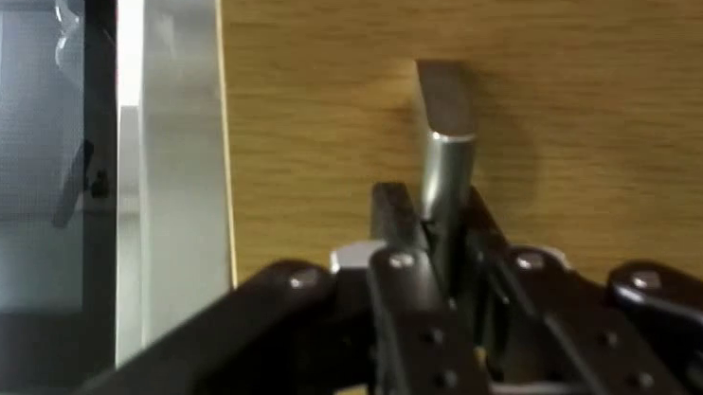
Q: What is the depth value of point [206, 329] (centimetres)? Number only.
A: 10.7
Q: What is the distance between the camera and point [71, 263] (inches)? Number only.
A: 17.4
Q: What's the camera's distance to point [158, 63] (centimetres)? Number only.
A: 23.9
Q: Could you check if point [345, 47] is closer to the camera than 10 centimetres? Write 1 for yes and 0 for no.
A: 0
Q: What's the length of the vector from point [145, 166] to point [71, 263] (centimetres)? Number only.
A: 23.1
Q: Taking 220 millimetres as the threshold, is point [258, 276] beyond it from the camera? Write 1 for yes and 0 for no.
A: 0
